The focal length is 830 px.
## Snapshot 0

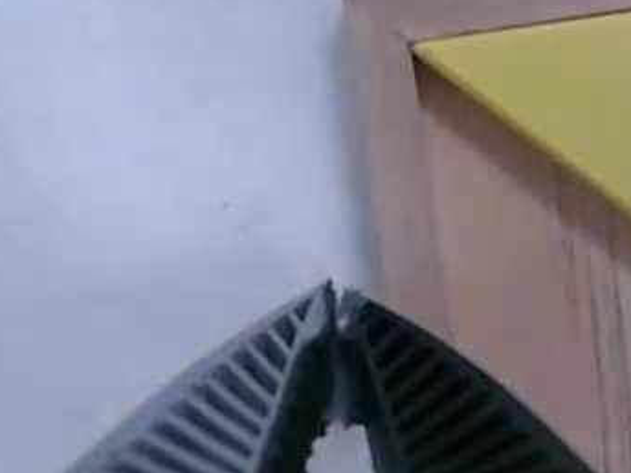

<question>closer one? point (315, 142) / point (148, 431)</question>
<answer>Point (148, 431)</answer>
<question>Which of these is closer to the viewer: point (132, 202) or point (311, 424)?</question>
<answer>Point (311, 424)</answer>
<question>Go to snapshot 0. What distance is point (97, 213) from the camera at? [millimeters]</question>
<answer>Roughly 139 millimeters</answer>
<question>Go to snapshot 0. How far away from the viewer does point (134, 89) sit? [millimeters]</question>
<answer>Roughly 134 millimeters</answer>
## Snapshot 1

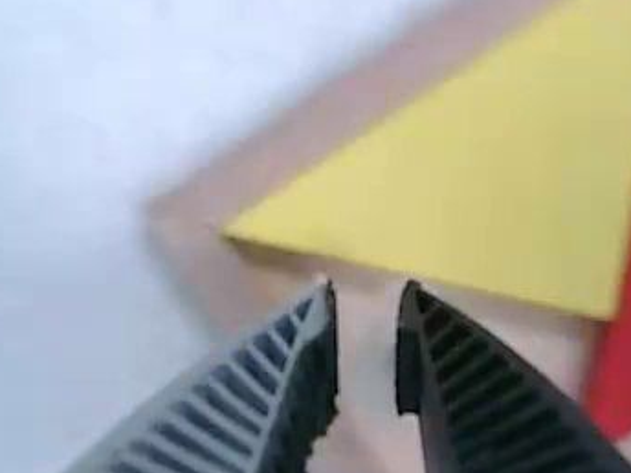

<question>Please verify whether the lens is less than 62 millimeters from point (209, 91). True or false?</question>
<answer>False</answer>
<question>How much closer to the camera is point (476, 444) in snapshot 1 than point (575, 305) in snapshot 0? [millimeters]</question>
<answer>24 millimeters</answer>
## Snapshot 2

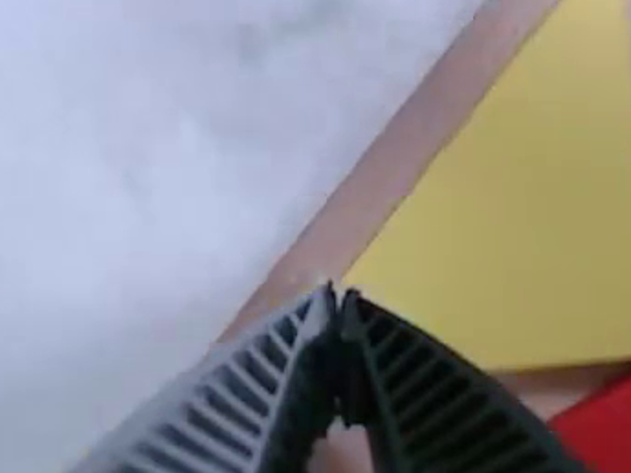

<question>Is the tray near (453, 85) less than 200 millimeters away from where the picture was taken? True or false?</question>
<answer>True</answer>
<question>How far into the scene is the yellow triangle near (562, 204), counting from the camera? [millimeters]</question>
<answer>Roughly 138 millimeters</answer>
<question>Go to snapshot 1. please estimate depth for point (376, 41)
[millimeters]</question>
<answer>Roughly 139 millimeters</answer>
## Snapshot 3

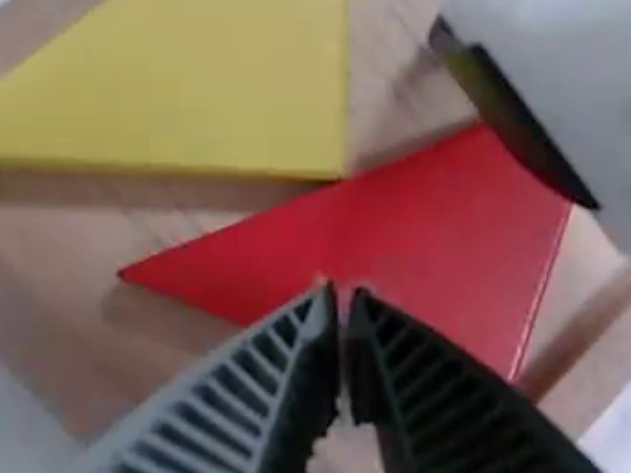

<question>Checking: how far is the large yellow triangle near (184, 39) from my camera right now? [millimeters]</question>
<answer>Roughly 142 millimeters</answer>
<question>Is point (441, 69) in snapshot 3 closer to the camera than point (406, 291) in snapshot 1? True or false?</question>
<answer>False</answer>
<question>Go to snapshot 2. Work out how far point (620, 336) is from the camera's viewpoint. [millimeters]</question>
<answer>Roughly 138 millimeters</answer>
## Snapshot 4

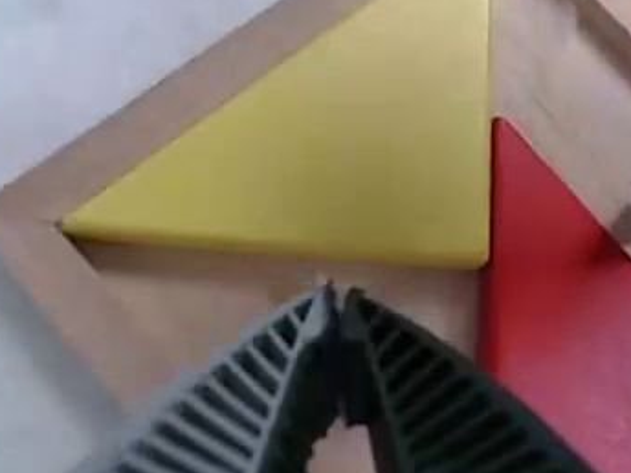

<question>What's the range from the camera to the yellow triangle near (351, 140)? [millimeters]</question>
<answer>Roughly 141 millimeters</answer>
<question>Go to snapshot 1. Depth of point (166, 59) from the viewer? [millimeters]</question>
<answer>Roughly 144 millimeters</answer>
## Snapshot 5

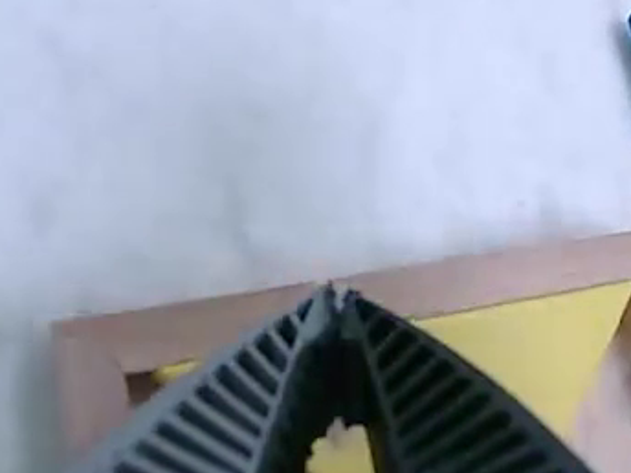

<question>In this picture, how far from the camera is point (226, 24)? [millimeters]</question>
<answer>Roughly 146 millimeters</answer>
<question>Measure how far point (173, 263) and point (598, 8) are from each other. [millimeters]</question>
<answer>Roughly 106 millimeters</answer>
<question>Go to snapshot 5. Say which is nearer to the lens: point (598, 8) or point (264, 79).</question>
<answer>Point (264, 79)</answer>
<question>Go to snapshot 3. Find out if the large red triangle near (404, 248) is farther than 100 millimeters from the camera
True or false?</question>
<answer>True</answer>
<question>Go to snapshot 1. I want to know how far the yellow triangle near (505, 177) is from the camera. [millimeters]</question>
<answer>Roughly 139 millimeters</answer>
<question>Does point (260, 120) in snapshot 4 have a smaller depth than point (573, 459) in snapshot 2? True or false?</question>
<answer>False</answer>
